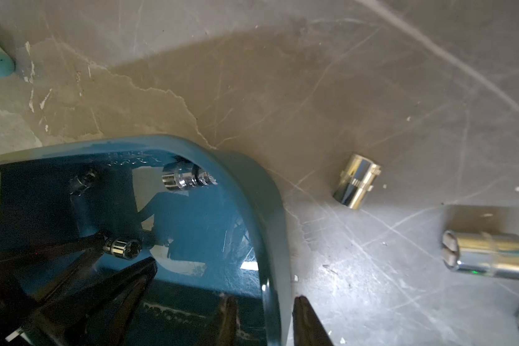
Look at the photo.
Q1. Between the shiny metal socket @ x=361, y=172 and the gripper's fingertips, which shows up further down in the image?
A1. the gripper's fingertips

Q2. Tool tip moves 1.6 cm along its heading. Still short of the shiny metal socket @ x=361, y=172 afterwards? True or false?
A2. true

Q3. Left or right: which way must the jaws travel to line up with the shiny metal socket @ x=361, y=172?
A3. right

